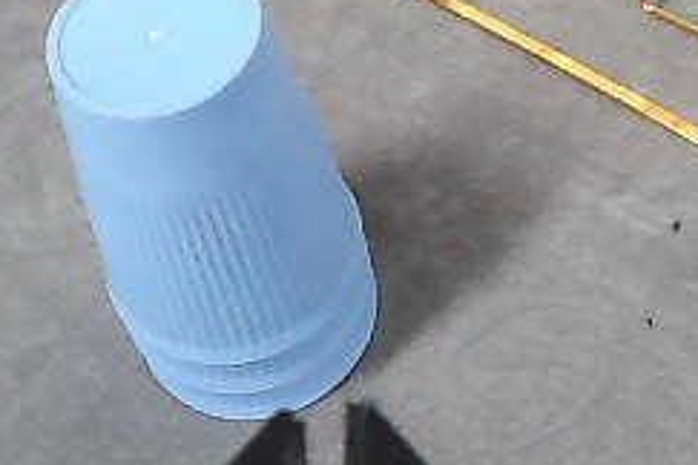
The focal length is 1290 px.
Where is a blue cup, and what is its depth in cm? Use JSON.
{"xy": [216, 196], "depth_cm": 33.7}
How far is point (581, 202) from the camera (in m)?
0.45
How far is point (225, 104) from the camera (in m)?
0.32
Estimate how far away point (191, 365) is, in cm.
40.1
